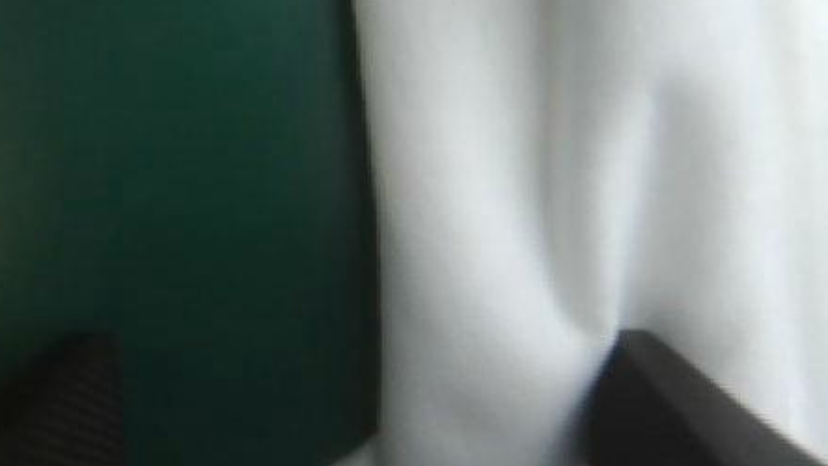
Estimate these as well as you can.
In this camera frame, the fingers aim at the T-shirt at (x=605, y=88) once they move up.
